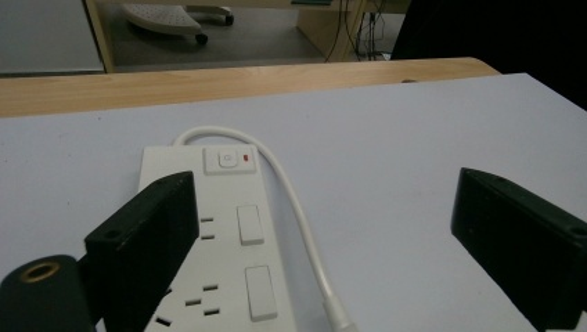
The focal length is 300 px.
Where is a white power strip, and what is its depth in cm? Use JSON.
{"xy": [229, 293], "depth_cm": 16.3}
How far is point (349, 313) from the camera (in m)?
0.194
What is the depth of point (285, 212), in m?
0.239
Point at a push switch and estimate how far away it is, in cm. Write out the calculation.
Position in the image: (259, 287)
Opposite edges: (248, 295), (272, 292)
Span in the image = √((272 − 248)² + (295 − 292)²) = 24 px
Real span ≈ 1.4 cm
Distance from the camera = focal length × real span ÷ span in the image = 300 × 1.4 ÷ 24 = 17.5 cm
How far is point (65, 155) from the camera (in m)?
0.234
